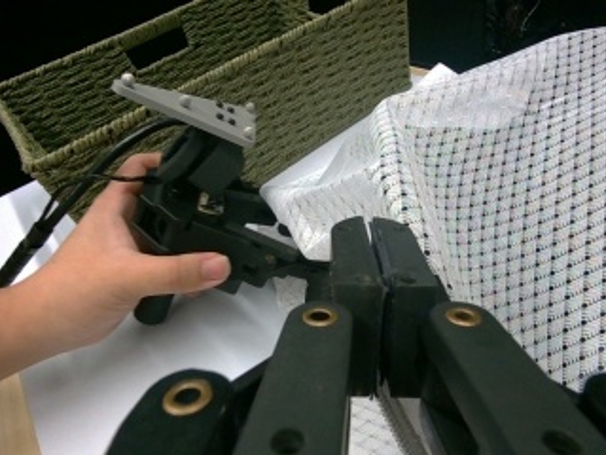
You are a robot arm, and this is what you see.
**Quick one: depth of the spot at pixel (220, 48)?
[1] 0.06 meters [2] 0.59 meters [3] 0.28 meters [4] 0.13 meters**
2

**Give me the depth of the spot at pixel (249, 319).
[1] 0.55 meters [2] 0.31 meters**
2

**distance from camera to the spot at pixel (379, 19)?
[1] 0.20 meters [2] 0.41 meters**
2

